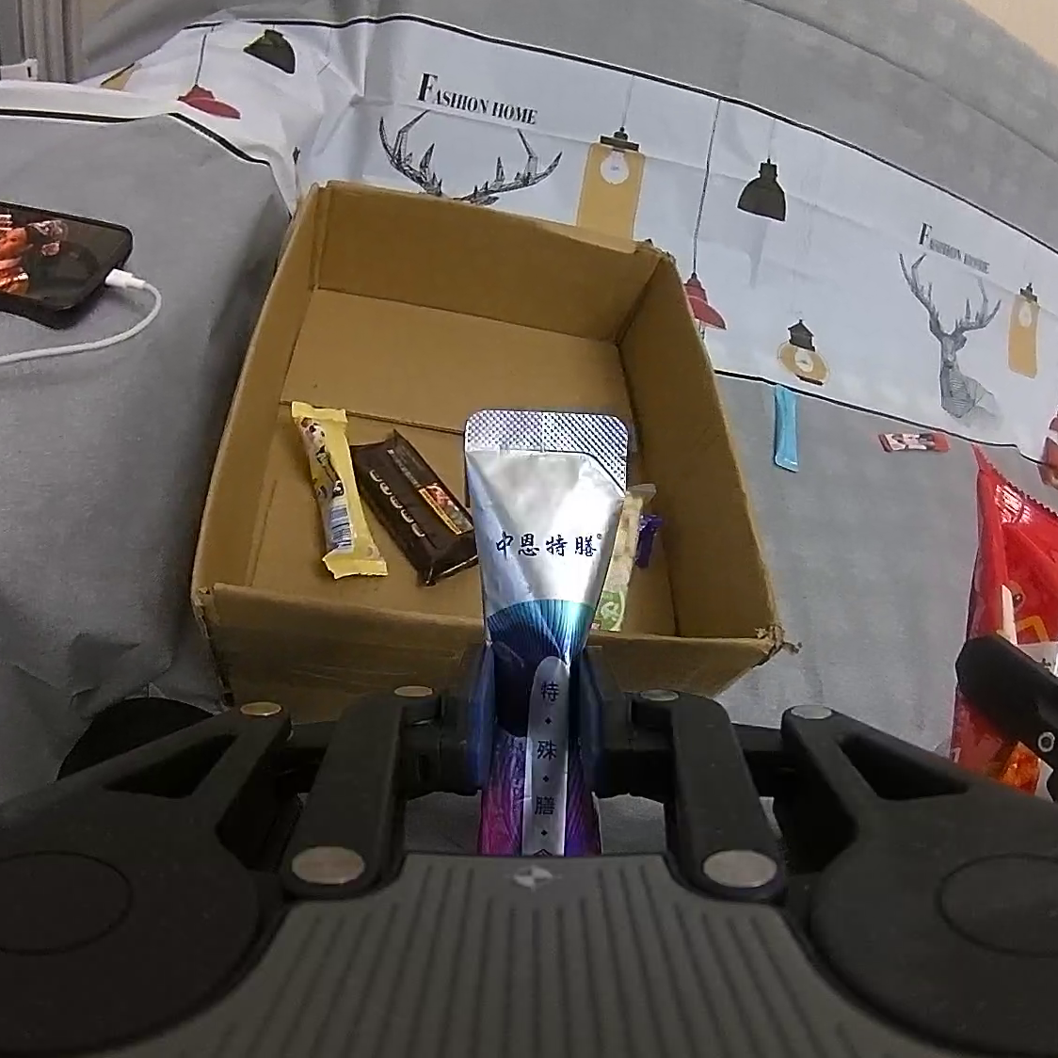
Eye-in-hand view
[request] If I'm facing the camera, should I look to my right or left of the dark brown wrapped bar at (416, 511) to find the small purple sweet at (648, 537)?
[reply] Left.
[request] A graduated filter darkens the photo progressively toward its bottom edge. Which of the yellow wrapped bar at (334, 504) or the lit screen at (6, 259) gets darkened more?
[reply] The yellow wrapped bar.
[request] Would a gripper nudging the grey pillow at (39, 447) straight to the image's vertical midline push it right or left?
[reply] Right.
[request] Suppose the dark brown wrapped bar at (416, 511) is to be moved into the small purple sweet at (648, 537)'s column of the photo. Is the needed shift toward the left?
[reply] No.
